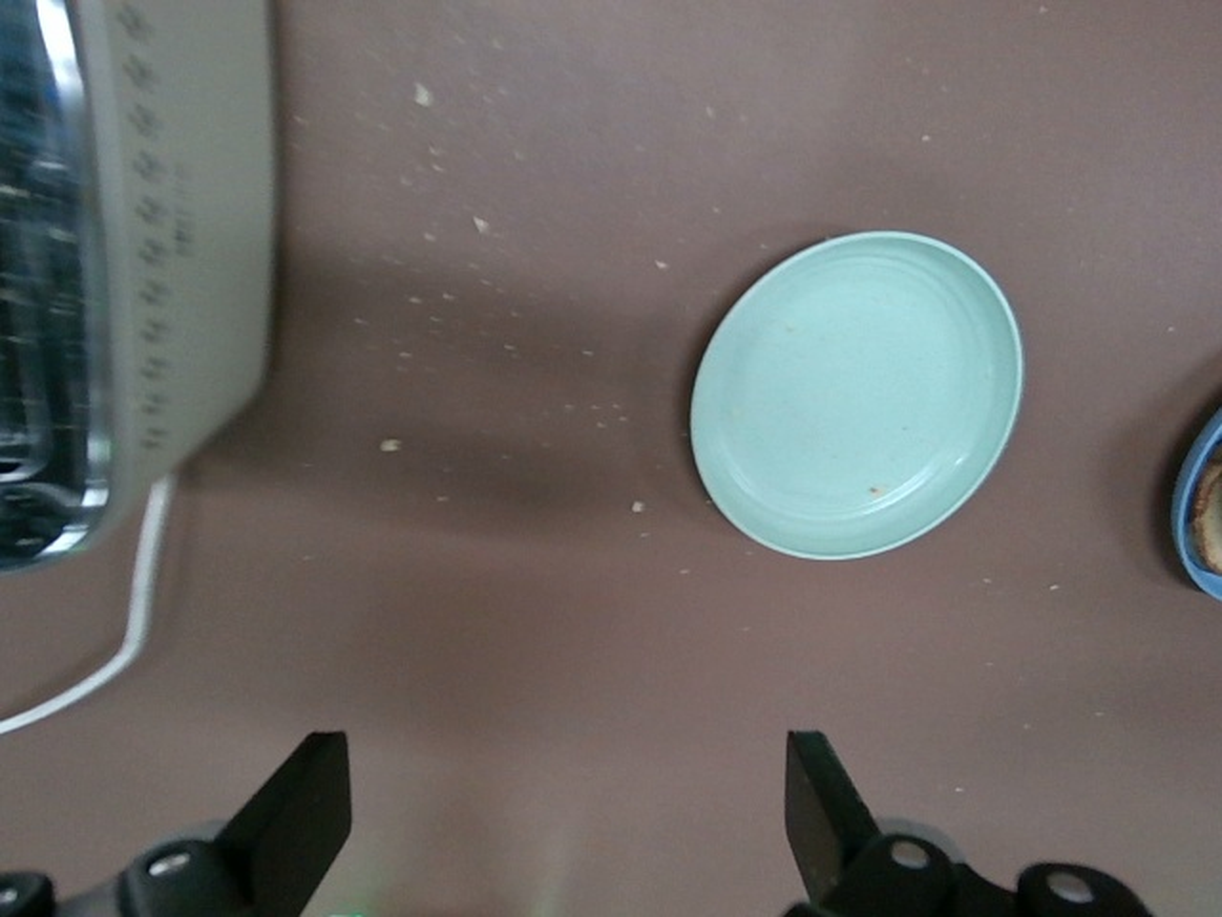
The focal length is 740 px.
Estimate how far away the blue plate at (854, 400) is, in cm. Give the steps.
True span ~ 19.7 cm
Edges: (732, 520), (982, 270)
Span in the image = sqrt((982 - 732)**2 + (520 - 270)**2) = 354 px
Depth = focal length * true span / span in the image = 740 * 19.7 / 354 = 41.2 cm
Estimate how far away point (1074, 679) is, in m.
0.562
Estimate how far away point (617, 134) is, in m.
0.375
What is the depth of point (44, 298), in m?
0.207
